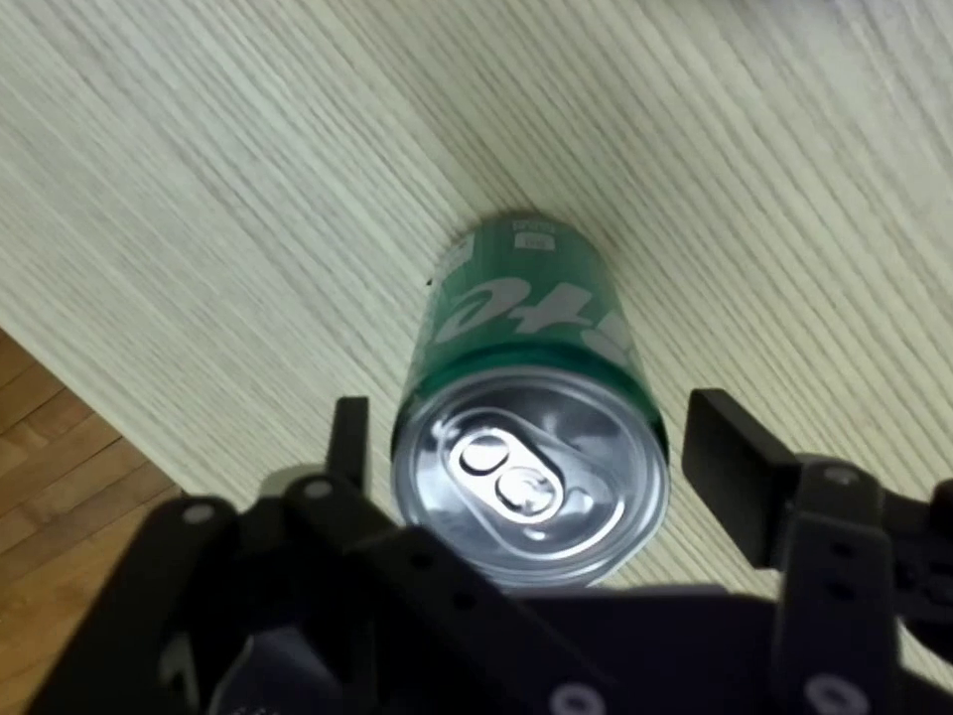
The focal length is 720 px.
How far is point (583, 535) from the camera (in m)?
0.146
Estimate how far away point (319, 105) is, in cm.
21.7
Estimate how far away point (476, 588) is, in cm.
8.5
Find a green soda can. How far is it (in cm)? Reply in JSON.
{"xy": [529, 448], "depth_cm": 14.1}
